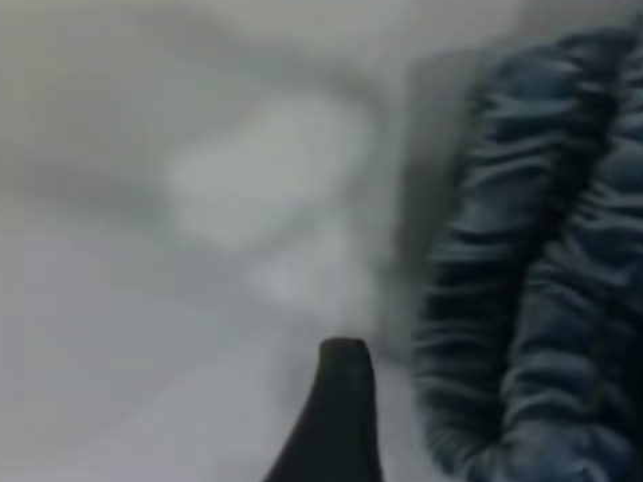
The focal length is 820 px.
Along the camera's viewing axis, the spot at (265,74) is 16.6 cm out.
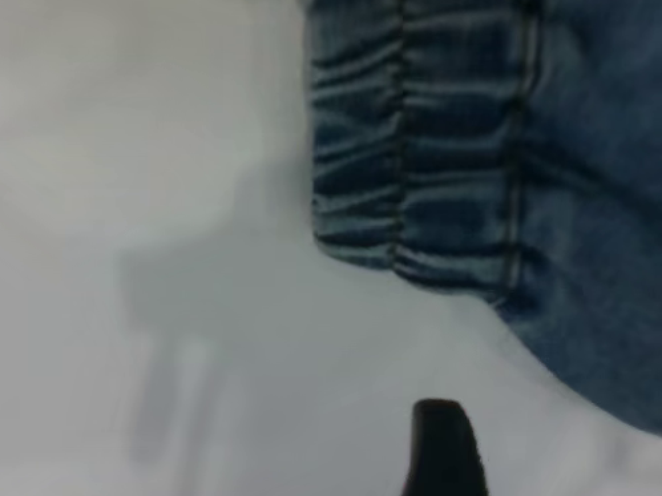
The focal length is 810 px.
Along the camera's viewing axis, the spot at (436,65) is 15.8 cm out.
